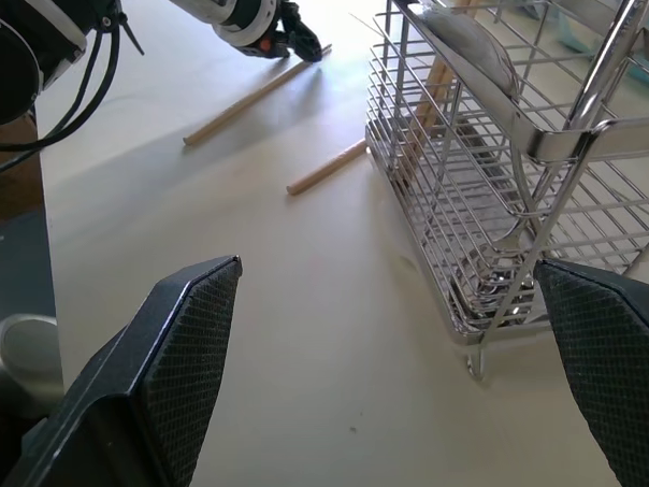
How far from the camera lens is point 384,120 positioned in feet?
1.071

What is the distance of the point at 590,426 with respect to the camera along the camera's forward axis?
0.264ft

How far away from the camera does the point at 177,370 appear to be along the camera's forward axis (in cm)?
6.6

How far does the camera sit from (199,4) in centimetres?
34.2

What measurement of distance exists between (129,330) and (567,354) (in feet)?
0.281

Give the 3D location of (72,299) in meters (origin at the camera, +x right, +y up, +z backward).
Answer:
(-0.160, -0.035, -0.268)

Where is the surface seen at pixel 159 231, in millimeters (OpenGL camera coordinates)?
(-119, 9, -306)

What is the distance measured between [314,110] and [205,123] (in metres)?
0.105

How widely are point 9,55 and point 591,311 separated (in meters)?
0.301

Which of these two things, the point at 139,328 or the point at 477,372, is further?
the point at 477,372

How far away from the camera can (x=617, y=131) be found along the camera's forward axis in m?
0.132

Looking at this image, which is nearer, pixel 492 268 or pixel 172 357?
pixel 172 357

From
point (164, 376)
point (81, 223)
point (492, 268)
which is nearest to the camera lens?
point (164, 376)

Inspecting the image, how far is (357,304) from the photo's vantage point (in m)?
0.259

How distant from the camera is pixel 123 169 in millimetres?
358

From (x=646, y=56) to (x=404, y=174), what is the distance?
155mm

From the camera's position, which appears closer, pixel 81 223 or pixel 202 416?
pixel 202 416

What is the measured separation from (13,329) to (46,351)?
0.034 metres

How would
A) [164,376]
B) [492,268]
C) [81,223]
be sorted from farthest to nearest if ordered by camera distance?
[81,223], [492,268], [164,376]

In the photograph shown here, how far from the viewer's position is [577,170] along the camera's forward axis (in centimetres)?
14.0

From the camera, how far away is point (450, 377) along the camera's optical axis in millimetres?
223

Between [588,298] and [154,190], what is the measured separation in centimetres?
32.1

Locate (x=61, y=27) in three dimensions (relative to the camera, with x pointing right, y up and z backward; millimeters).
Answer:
(-161, 133, -258)
